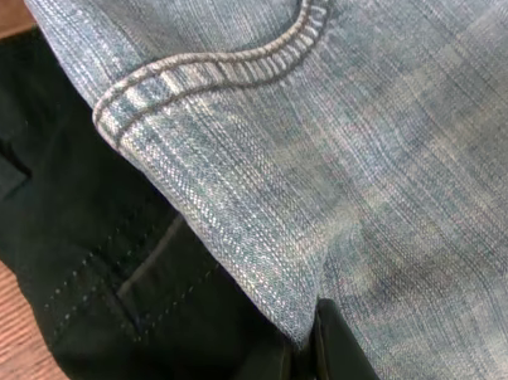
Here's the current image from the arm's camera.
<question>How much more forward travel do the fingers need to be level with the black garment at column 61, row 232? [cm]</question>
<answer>4cm</answer>
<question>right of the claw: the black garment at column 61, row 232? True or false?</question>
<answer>false</answer>
